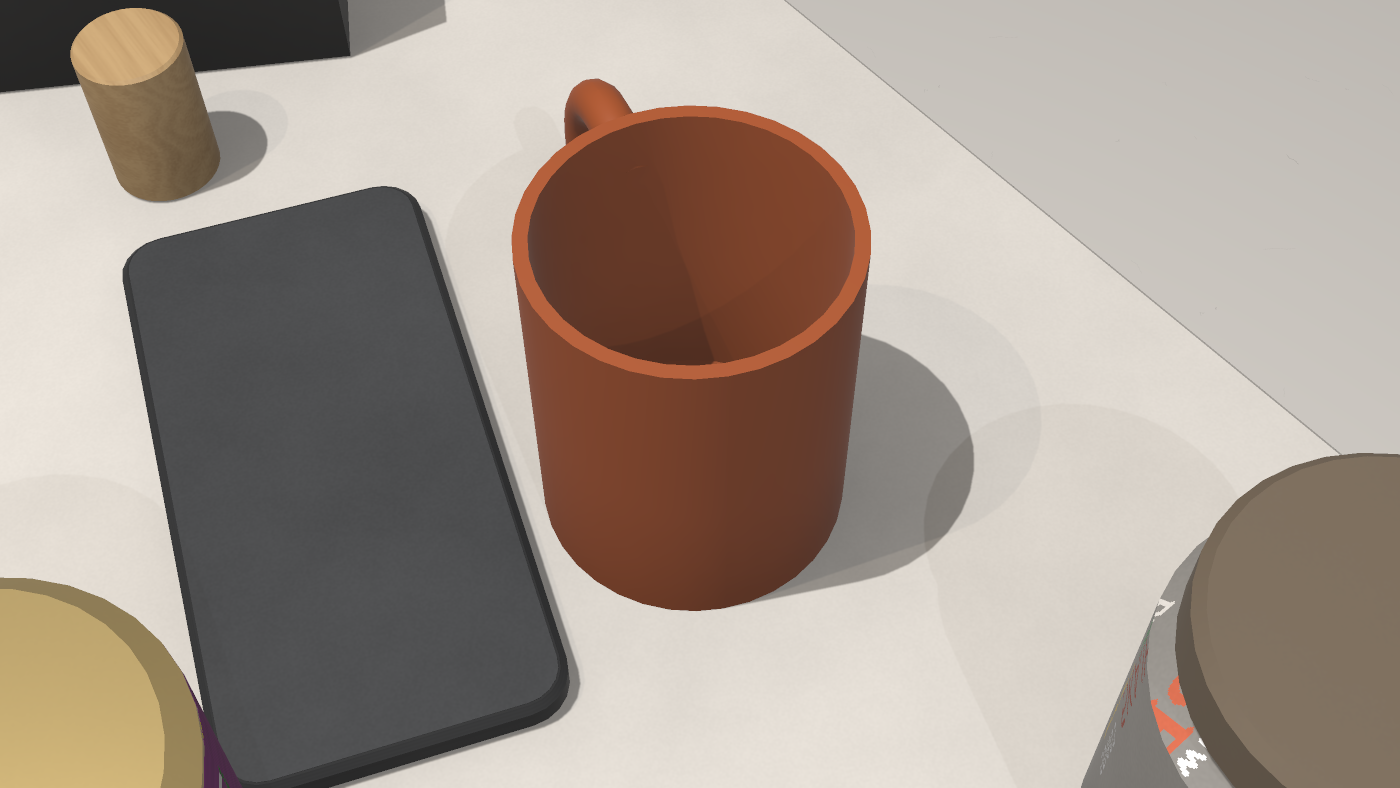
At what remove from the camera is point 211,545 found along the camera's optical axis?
0.38 metres

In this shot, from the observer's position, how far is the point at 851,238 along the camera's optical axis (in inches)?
13.35

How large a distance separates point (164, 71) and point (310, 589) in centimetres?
13.3

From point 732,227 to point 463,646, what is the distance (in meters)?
0.10

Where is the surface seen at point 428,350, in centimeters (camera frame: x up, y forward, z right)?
(1.0, 41.3, -6.3)

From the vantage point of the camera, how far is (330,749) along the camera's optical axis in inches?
13.96

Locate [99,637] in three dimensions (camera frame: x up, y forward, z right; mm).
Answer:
(-33, 242, -81)

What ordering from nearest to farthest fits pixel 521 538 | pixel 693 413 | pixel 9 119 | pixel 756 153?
pixel 693 413
pixel 756 153
pixel 521 538
pixel 9 119

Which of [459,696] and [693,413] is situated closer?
[693,413]

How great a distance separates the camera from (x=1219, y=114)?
1554 mm

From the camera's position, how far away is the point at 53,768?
0.23 metres

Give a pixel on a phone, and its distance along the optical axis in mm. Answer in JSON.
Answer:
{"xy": [336, 495], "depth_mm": 390}

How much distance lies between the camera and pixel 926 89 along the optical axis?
157.2 centimetres

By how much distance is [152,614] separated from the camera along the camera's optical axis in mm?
382

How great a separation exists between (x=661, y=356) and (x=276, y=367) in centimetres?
8.9

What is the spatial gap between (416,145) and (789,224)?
136 mm

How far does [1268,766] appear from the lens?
0.26 metres

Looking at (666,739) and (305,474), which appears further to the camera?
(305,474)
